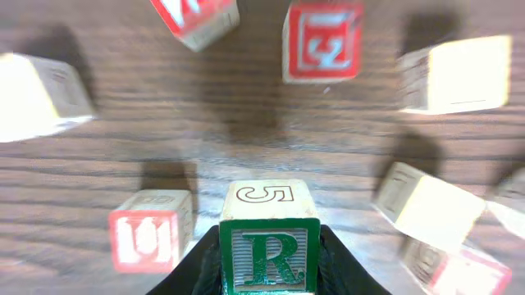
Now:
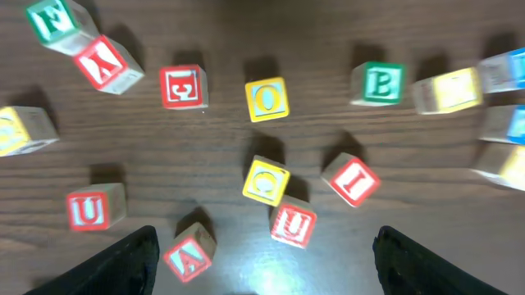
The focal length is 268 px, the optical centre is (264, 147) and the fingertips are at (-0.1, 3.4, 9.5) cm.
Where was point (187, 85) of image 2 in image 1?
[334, 41]
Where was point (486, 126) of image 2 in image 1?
out of view
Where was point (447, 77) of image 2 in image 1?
out of view
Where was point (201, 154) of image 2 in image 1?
[316, 155]
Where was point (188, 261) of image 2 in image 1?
out of view
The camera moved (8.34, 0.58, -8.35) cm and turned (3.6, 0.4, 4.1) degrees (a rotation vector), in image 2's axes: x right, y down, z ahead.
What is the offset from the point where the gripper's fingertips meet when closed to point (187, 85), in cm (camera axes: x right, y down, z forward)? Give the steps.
In image 1: (334, 41)
Lens distortion: small
With the camera's turn undone = (334, 41) rotated by (-3.6, -0.4, -4.1) degrees = (323, 56)
Shift in x = 323 - 187 = 136 px
Pixels from centre = 323 - 264 = 59 px
Depth = (focal length * move right - pixels from centre * move ahead) / shift = (268 * 8.34 - 59 * (-8.35)) / 136 = (2235.12 - (-492.65)) / 136 = 2727.77 / 136 = 20.1 cm
Right of the camera = (x - centre x) * depth / focal length = (187 - 264) * 20.1 / 268 = -5.8 cm
Down from the camera = (y - centre y) * depth / focal length = (85 - 147) * 20.1 / 268 = -4.7 cm
From the fingertips = (right, down, depth) - fingertips = (-5.8, -4.7, 20.1) - (-0.1, 3.4, 9.5) = (-5.7, -8.1, 10.6) cm
If I closed now, would that point be between the fingertips? no
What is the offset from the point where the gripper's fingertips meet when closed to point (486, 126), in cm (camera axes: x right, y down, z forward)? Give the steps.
In image 1: out of view, so can't triangulate
Depth by eye ~ 23.3 cm
Right of the camera ~ 19.6 cm
Down from the camera ~ -1.9 cm
From the fingertips = (right, down, depth) - fingertips = (19.6, -1.9, 23.3) - (-0.1, 3.4, 9.5) = (19.7, -5.3, 13.8) cm
If I closed now, would that point be between the fingertips? no
